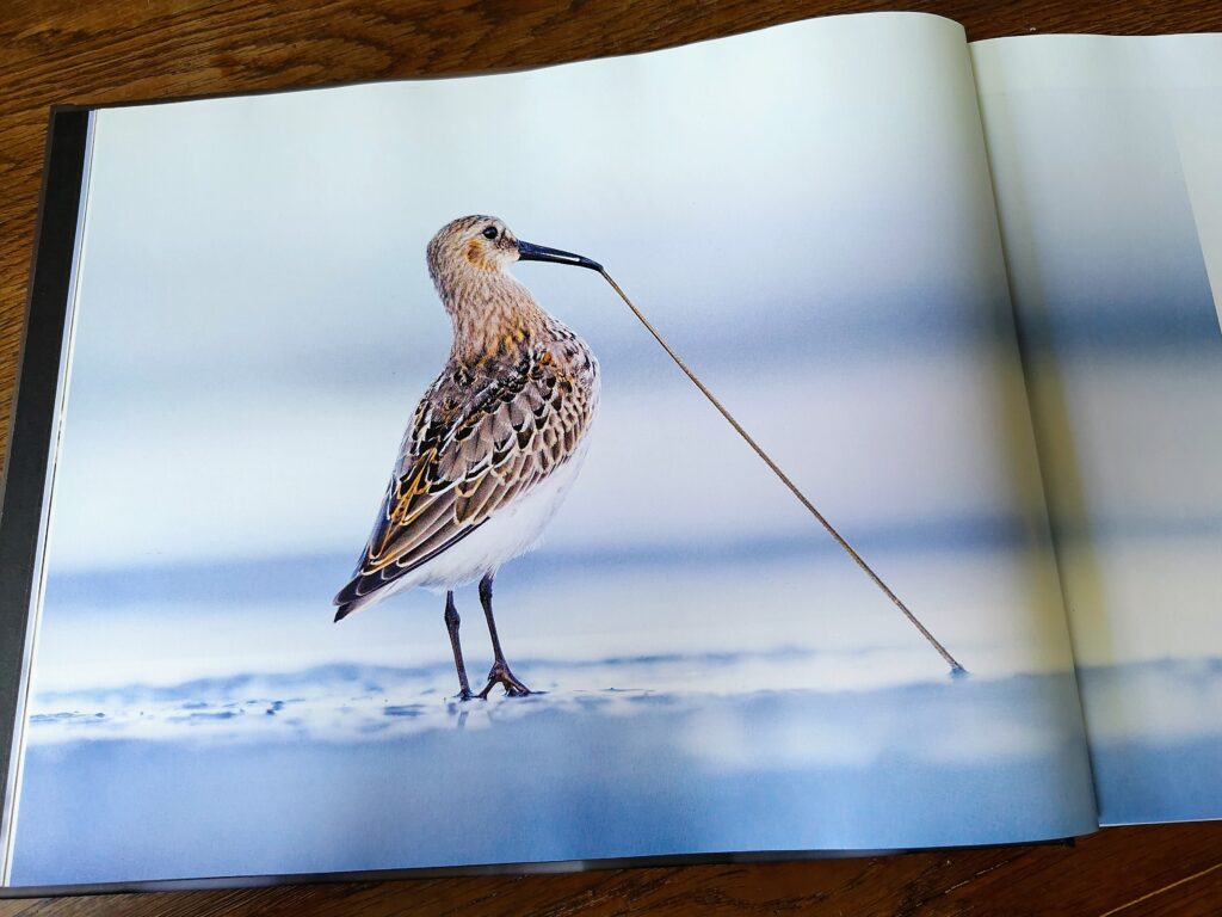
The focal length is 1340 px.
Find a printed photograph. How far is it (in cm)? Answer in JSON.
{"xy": [550, 478], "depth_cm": 38.2}
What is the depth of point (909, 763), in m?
0.355
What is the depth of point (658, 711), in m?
0.364
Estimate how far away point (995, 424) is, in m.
0.374
